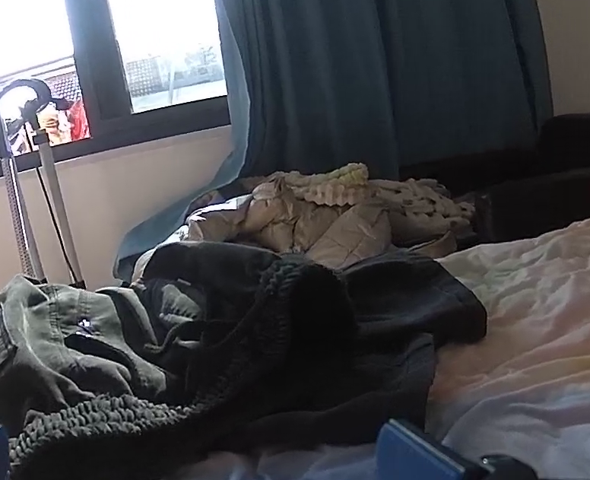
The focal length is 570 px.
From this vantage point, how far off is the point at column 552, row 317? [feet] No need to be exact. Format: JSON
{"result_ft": 2}

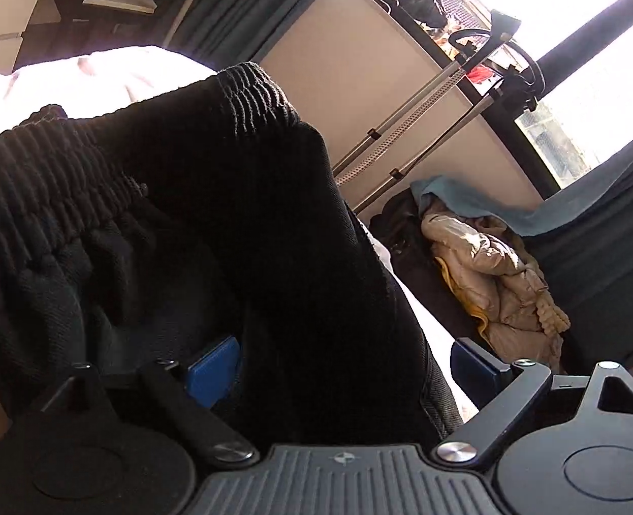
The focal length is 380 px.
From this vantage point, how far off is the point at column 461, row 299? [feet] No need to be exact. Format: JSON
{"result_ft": 4}

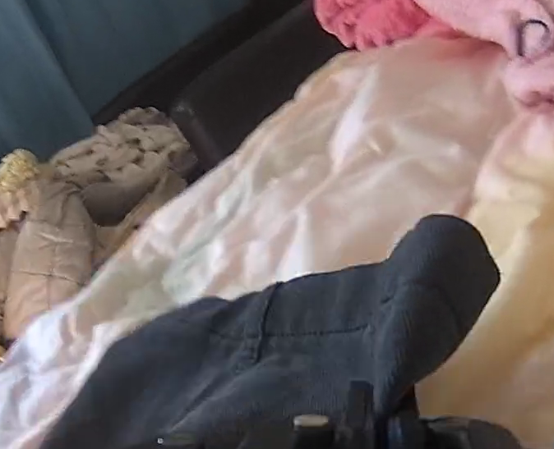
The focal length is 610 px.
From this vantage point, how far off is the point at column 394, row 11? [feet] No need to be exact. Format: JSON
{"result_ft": 2}

